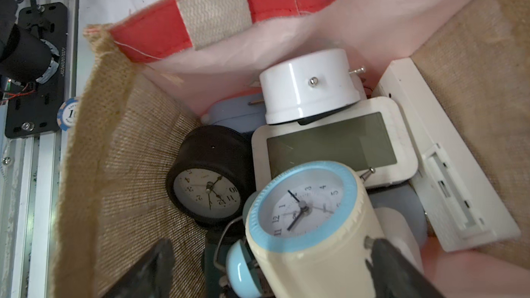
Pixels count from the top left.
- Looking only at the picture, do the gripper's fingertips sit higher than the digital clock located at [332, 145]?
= No
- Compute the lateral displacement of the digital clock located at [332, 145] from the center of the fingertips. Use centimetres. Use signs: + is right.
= 5.2
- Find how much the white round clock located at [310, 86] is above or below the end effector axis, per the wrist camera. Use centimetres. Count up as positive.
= 1.7
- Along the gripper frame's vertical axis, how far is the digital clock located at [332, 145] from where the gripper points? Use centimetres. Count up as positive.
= -3.7
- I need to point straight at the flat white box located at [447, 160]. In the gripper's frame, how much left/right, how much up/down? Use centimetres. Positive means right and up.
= [13.7, -3.3]
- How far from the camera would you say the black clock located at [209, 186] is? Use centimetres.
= 23.9
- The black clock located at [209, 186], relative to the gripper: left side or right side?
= left
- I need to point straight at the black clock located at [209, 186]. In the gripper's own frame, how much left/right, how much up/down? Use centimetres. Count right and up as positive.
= [-6.0, -7.8]
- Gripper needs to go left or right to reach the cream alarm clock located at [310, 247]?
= right
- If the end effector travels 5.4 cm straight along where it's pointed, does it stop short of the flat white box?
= Yes
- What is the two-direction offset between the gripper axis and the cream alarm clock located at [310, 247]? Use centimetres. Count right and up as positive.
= [2.0, -3.2]
